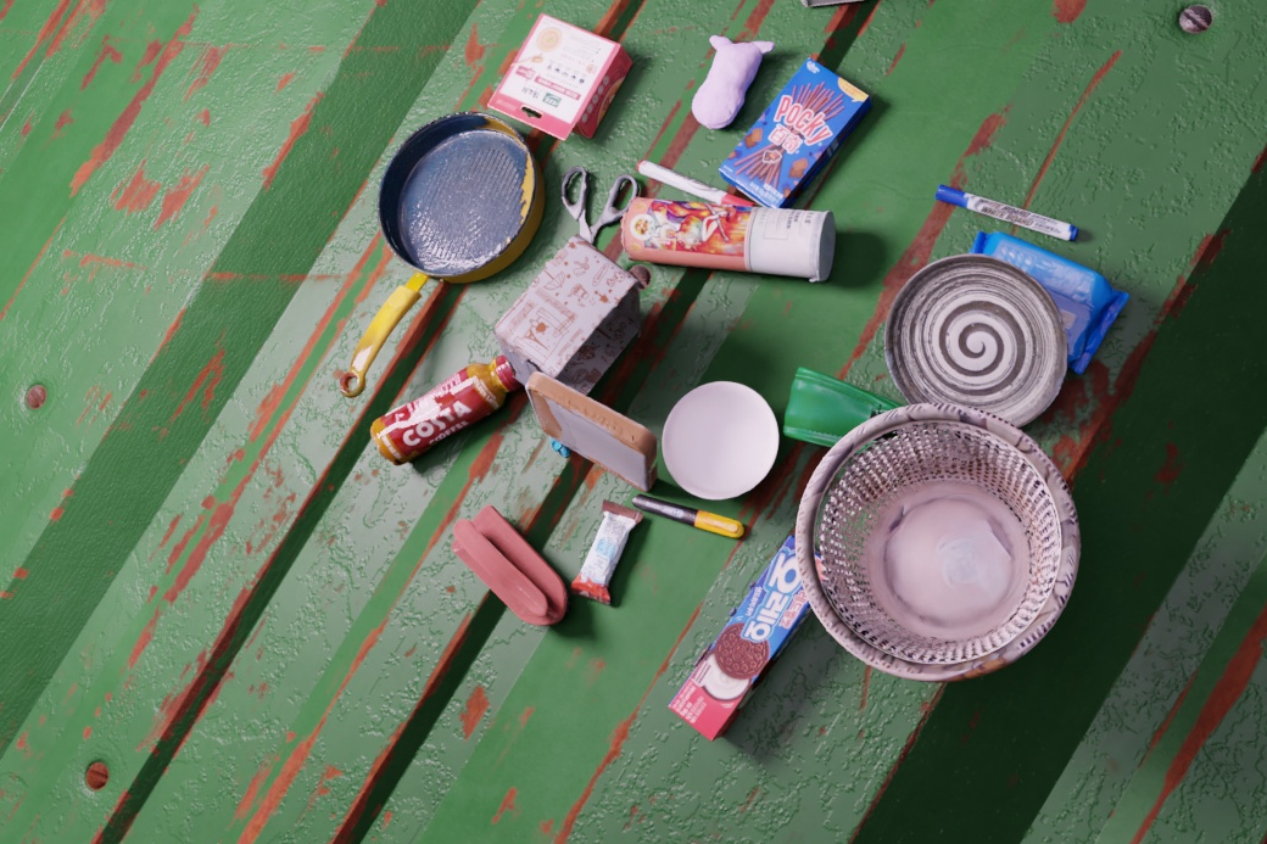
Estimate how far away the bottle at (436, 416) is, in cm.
121.6
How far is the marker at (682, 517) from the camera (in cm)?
114.7
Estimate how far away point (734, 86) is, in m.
1.200
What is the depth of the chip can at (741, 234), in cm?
116.5
